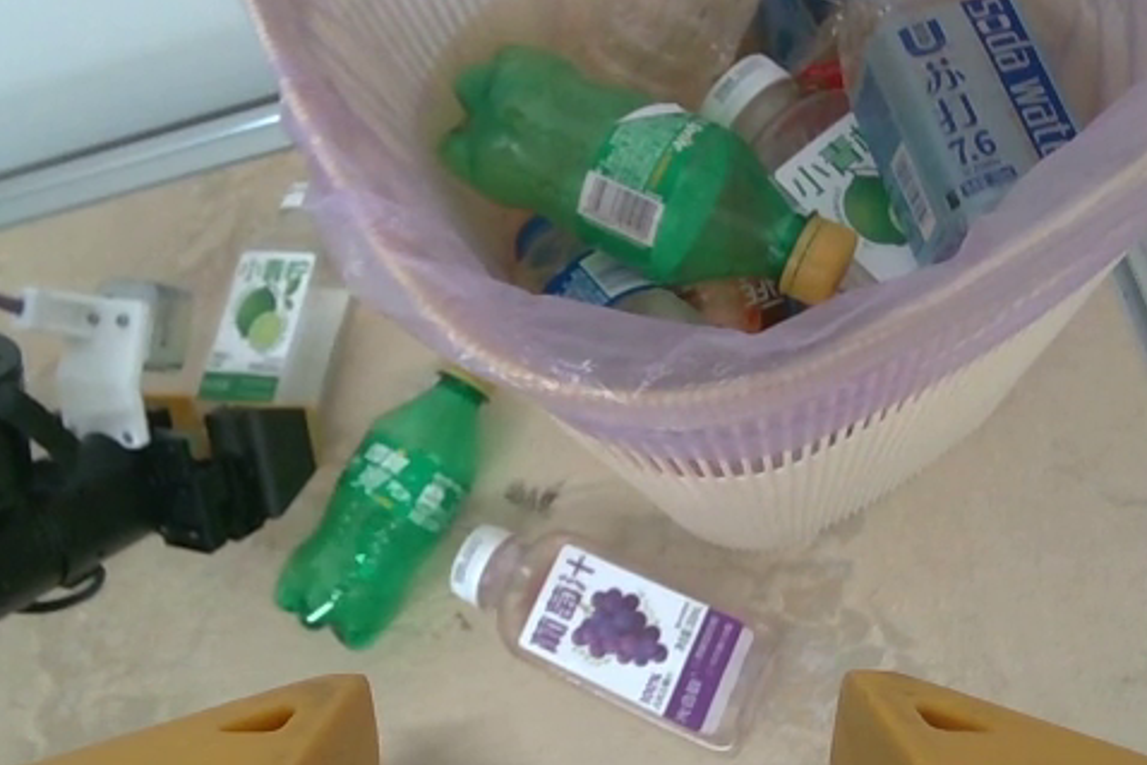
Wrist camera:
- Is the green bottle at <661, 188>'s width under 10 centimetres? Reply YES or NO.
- YES
